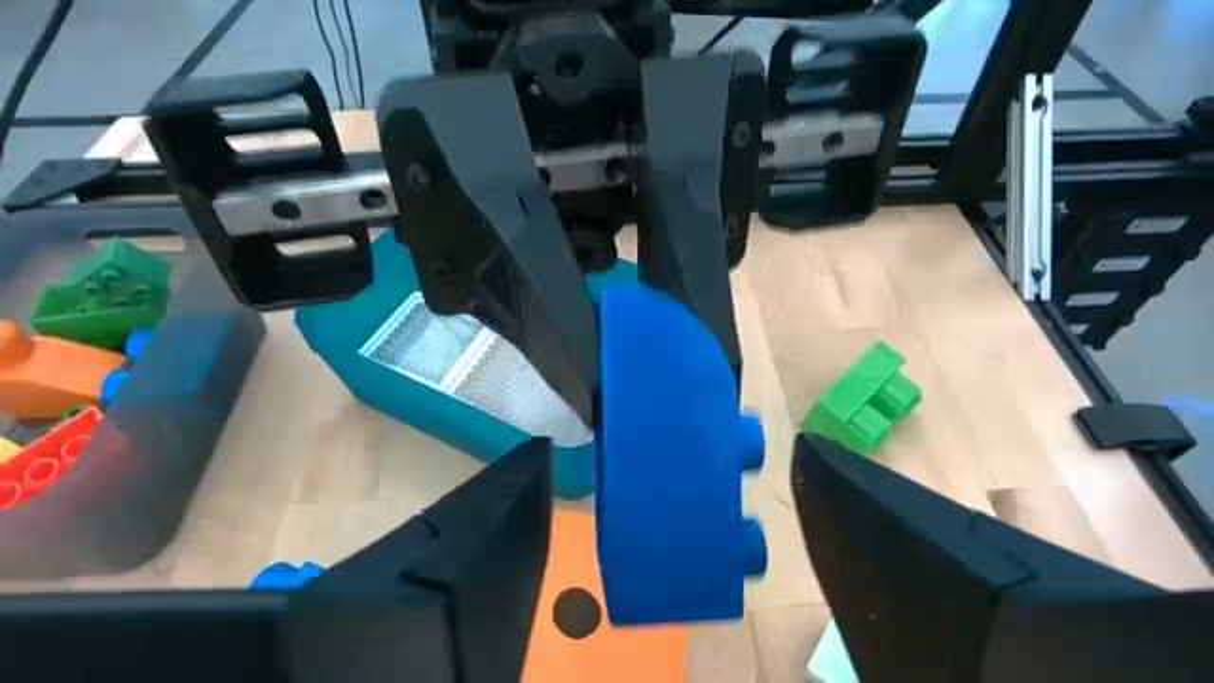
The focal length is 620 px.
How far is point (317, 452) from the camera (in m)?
0.348
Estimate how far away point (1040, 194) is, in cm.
42.3
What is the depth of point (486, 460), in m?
0.333
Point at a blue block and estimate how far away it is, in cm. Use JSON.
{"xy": [680, 543], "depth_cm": 8.4}
